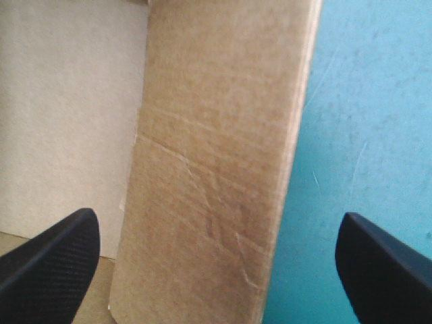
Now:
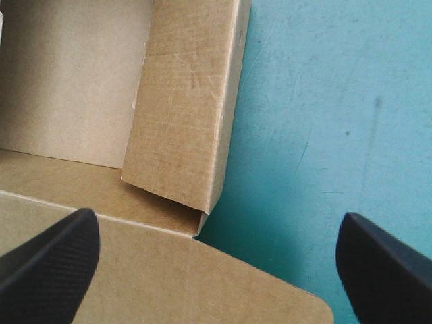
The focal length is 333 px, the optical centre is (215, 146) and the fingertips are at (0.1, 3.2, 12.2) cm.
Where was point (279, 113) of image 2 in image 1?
[330, 198]
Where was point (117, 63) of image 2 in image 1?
[97, 114]
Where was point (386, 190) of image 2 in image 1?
out of view
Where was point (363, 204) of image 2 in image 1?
out of view
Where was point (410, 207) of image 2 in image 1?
out of view
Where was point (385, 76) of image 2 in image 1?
out of view
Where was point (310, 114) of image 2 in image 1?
[376, 203]
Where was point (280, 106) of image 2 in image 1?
[332, 189]
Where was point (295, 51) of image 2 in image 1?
[361, 107]
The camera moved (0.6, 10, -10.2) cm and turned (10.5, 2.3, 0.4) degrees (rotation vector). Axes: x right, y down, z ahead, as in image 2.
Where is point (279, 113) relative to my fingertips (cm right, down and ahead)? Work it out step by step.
In image 1: (330, 198)
Lens distortion: small
With the camera's turn undone = (330, 198) rotated by (-10.5, -2.3, -0.4) degrees = (321, 261)
Parallax in y = 261 - 113 = 148 px
Pixels from centre = 261 - 146 = 115 px
Depth = (focal length * move down - pixels from centre * move ahead) / parallax = (333 * 10 - 115 * (-10.2)) / 148 = (3330 - (-1173)) / 148 = 4503 / 148 = 30.4 cm
Right of the camera = (x - centre x) * depth / focal length = (279 - 215) * 30.4 / 333 = 5.8 cm
Down from the camera = (y - centre y) * depth / focal length = (113 - 146) * 30.4 / 333 = -3.0 cm
From the fingertips = (right, down, depth) - fingertips = (5.8, -3.0, 30.4) - (0.1, 3.2, 12.2) = (5.7, -6.2, 18.2) cm
If I closed now, would that point be between the fingertips? no
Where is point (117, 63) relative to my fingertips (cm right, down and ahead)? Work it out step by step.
In image 1: (97, 114)
Lens distortion: small
With the camera's turn undone = (97, 114) rotated by (-10.5, -2.3, -0.4) degrees = (82, 176)
Parallax in y = 176 - 63 = 113 px
Pixels from centre = 176 - 146 = 30 px
Depth = (focal length * move down - pixels from centre * move ahead) / parallax = (333 * 10 - 30 * (-10.2)) / 113 = (3330 - (-306)) / 113 = 3636 / 113 = 32.2 cm
Right of the camera: about -9.3 cm
Down from the camera: about -7.9 cm
From the fingertips = (right, down, depth) - fingertips = (-9.3, -7.9, 32.2) - (0.1, 3.2, 12.2) = (-9.4, -11.1, 20.0) cm
If I closed now, would that point be between the fingertips? no
